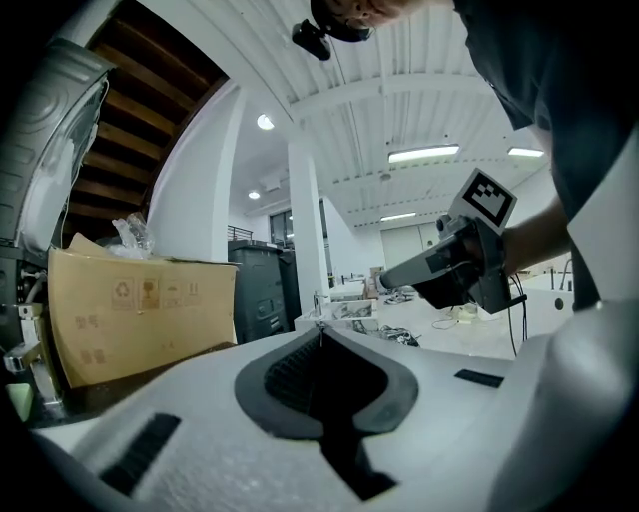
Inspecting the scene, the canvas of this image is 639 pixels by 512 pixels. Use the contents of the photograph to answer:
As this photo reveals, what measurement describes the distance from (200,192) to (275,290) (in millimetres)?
876

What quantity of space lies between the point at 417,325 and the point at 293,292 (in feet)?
6.245

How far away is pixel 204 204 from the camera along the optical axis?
2.272ft

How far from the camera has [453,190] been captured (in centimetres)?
313.6

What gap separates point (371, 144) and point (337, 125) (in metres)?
0.654

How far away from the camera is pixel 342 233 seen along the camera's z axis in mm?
5994

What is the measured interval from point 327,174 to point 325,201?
3.607 metres

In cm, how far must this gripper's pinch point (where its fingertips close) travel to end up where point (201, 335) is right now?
46.4

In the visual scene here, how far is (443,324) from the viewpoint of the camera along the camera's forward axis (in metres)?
1.680

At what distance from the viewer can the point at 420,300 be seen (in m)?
3.088

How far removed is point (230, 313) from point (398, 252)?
239.63 inches

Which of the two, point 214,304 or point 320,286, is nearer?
point 214,304

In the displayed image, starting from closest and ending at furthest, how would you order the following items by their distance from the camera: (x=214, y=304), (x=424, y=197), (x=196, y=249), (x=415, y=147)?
(x=214, y=304), (x=196, y=249), (x=415, y=147), (x=424, y=197)

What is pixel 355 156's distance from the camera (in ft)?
7.423

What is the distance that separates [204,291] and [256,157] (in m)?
3.673

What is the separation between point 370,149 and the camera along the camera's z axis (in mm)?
2094

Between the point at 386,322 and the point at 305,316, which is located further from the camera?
the point at 386,322

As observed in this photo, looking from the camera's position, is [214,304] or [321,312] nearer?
[214,304]

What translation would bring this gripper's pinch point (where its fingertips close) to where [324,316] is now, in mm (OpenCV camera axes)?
(28, 371, 880)

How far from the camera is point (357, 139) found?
6.206 ft

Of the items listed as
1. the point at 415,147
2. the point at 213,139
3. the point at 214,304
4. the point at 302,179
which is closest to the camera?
the point at 214,304

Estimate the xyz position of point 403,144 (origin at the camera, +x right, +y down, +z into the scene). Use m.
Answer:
(1.348, -1.769, 1.918)

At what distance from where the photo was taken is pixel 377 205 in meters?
4.163

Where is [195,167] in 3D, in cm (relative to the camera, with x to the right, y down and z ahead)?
(-90.6, -63.4, 81.9)

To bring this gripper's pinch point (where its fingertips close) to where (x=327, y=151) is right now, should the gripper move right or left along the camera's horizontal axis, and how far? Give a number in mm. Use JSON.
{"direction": "right", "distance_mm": 123}

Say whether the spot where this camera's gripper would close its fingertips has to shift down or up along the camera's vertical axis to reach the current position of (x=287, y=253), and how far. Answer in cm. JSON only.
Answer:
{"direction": "up", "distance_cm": 6.6}

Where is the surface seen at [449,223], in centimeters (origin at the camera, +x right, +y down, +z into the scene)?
(17.0, -4.1, 15.9)
